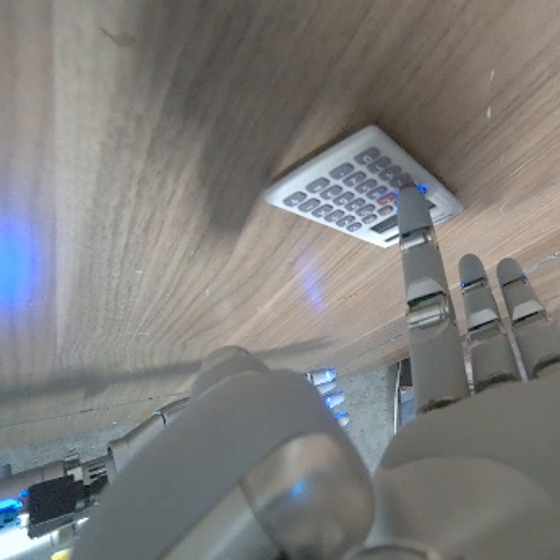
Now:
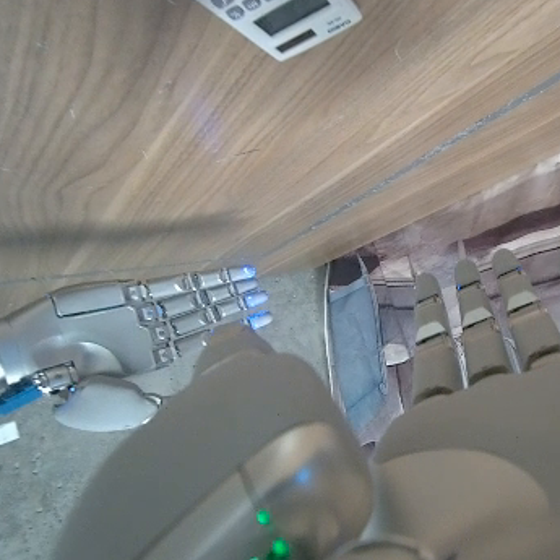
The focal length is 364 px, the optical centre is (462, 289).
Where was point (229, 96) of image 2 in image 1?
[340, 262]
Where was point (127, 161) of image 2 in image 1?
[244, 315]
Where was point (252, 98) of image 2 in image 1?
[360, 260]
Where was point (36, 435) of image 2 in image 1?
hidden
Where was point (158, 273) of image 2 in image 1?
hidden
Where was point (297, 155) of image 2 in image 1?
[391, 292]
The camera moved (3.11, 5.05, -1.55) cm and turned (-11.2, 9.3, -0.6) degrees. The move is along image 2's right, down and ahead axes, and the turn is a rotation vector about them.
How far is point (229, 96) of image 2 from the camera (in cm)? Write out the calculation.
Same point in image 1: (340, 262)
Lens distortion: small, but non-square pixels can throw off triangulation
Depth by eye ~ 23.1 cm
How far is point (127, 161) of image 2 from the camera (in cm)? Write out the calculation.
Same point in image 1: (244, 315)
Lens distortion: small, but non-square pixels can throw off triangulation
Depth by eye ~ 26.8 cm
